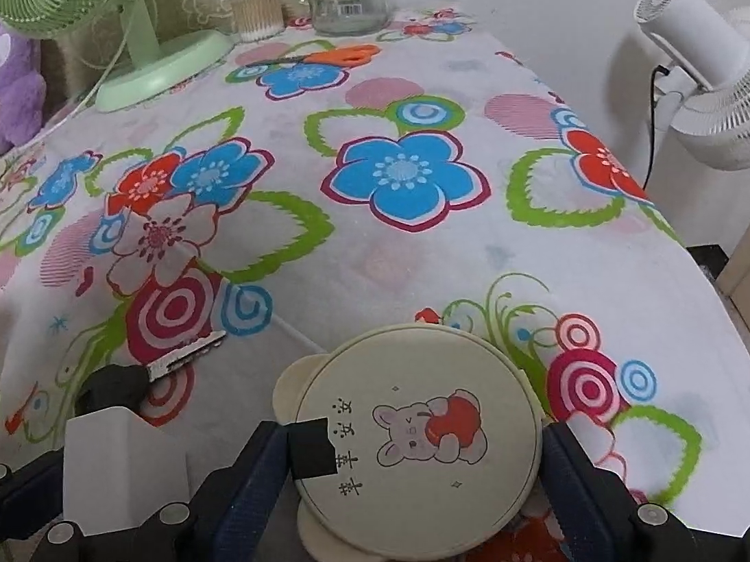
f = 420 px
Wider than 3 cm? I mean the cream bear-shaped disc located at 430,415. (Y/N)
Y
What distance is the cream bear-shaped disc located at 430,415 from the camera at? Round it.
About 12 cm
